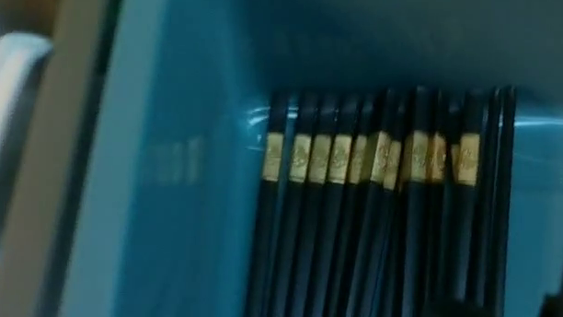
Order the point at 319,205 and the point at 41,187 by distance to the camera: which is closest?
point at 41,187
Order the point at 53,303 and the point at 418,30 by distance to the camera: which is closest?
point at 53,303
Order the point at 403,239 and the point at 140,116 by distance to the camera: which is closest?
point at 140,116
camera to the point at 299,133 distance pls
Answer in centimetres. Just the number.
30.3
